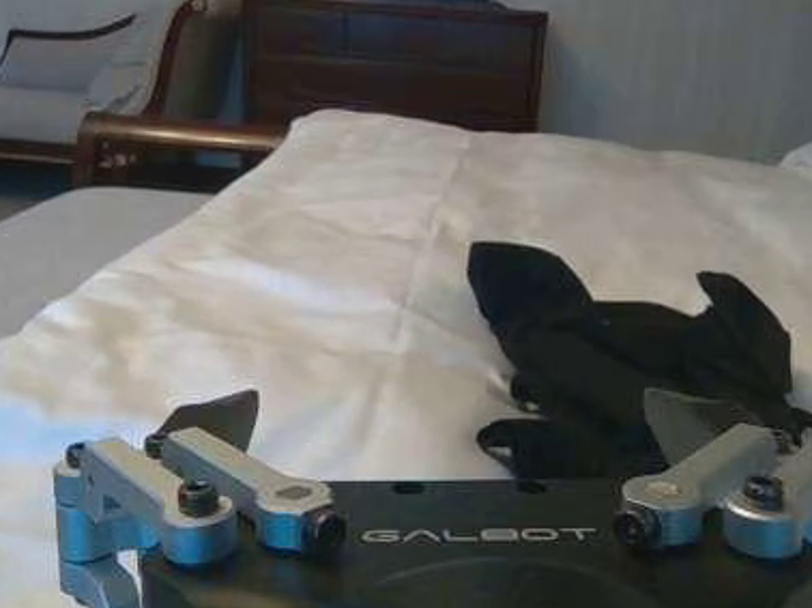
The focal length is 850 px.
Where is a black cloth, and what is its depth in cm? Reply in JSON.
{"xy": [587, 357], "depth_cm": 53.8}
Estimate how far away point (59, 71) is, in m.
3.678
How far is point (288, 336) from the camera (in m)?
0.607
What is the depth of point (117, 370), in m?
0.537
